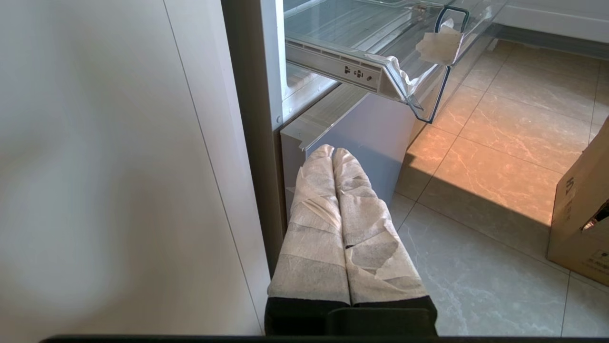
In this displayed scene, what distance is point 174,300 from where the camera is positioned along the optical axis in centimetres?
45.2

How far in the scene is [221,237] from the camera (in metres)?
0.48

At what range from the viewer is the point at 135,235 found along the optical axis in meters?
0.34

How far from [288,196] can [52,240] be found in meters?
0.34

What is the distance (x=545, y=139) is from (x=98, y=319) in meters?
1.92

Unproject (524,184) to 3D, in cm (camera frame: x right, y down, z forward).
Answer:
(98.9, 4.1, 136.2)

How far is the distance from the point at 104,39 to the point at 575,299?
4.648 feet

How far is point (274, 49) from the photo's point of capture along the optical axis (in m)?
0.38

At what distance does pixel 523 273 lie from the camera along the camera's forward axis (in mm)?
1086

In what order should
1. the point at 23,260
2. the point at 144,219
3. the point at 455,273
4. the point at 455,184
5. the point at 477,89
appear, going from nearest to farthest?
the point at 23,260
the point at 144,219
the point at 455,273
the point at 455,184
the point at 477,89

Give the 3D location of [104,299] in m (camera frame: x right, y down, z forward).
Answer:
(-0.217, 0.139, 0.344)

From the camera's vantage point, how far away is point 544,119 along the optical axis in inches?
65.08

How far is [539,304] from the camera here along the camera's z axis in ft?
3.32

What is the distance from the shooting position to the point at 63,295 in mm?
301

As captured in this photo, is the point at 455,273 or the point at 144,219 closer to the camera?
the point at 144,219

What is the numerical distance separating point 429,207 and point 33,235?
127.6 cm

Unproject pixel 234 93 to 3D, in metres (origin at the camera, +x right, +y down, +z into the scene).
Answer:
(-0.081, -0.098, 0.377)

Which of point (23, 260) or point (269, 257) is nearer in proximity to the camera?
point (23, 260)

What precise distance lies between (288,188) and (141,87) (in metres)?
0.29

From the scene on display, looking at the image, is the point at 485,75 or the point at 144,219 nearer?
the point at 144,219

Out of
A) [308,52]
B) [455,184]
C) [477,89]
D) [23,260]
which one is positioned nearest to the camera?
[23,260]

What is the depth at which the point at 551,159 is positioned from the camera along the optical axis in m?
1.46

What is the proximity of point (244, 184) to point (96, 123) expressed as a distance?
0.790 ft
